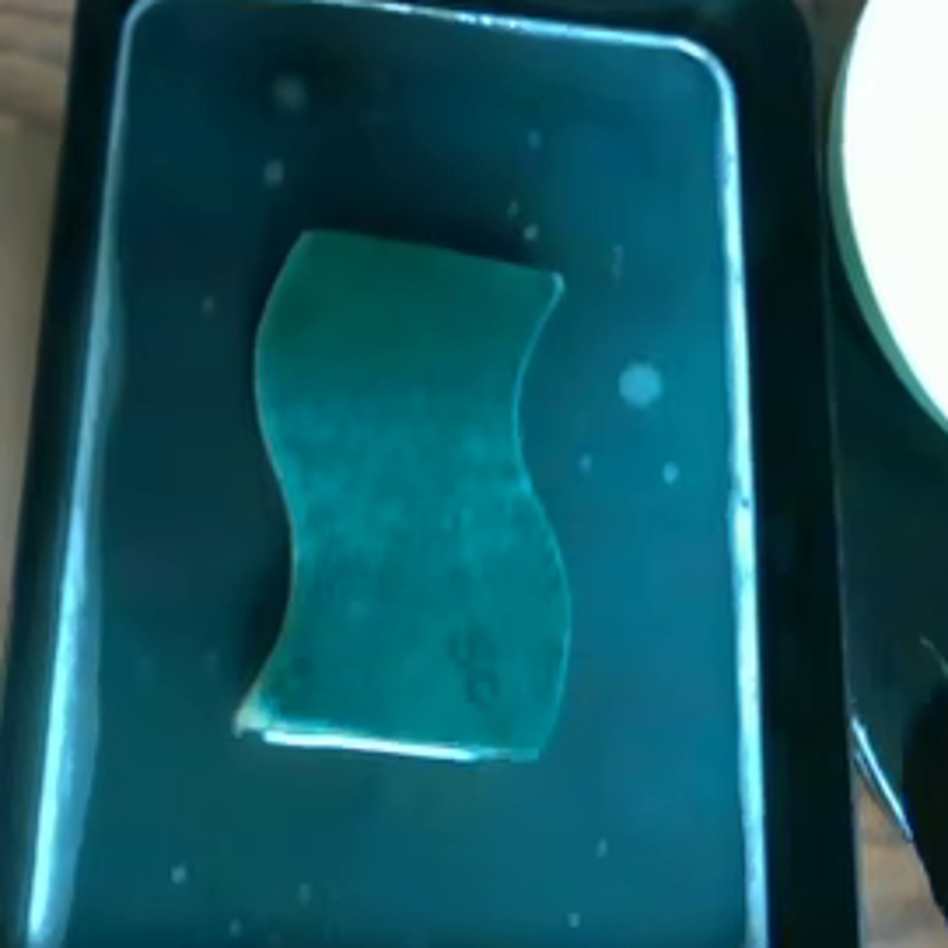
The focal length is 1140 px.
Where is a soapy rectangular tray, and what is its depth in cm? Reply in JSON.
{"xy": [512, 96], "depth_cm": 31.7}
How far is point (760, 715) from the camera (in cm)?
28.7
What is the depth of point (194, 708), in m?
0.265
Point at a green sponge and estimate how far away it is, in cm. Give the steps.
Pixel: (418, 662)
Edge pixels: (398, 751), (426, 248)
Span in the image = sqrt((426 - 398)^2 + (751 - 248)^2) = 504 px
Physical span ≈ 11.6 cm
Distance = focal length * physical span / span in the image = 1140 * 11.6 / 504 = 26.2 cm
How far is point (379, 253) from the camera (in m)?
0.273
